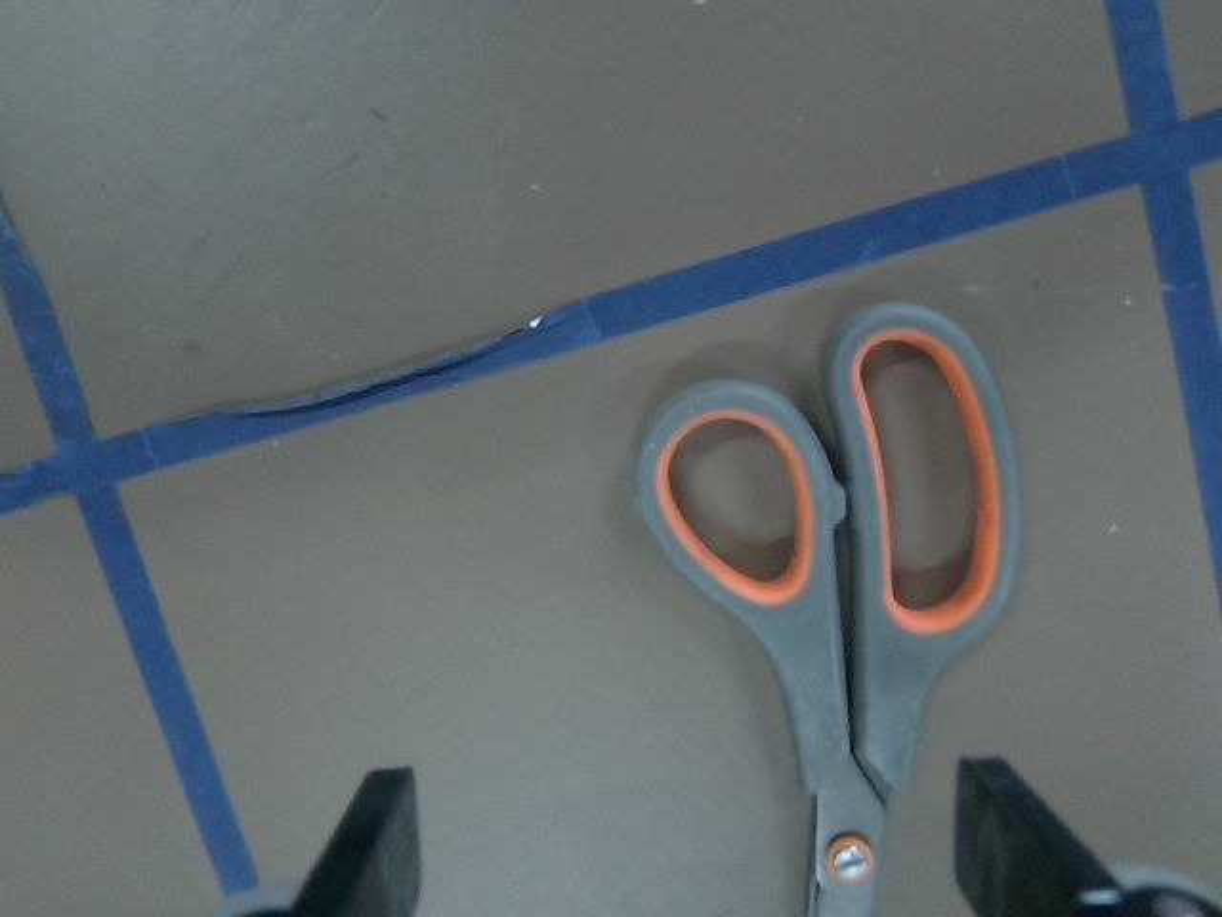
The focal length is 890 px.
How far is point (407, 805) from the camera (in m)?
0.139
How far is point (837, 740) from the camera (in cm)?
19.5
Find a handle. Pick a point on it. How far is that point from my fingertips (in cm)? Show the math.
Where the fingertips would meet: pixel (681, 781), depth ≈ 16.0 cm
Handle: pixel (905, 644), depth ≈ 19.4 cm
Ahead = object depth - fingertip depth = 19.4 - 16.0 = 3.4 cm
Right of the fingertips ≈ 5.2 cm
Down from the fingertips ≈ -1.8 cm
Total distance = √(ahead² + right² + down²) = √(3.4² + 5.2² + (-1.8)²) = 6.5 cm
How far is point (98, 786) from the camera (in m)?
0.211
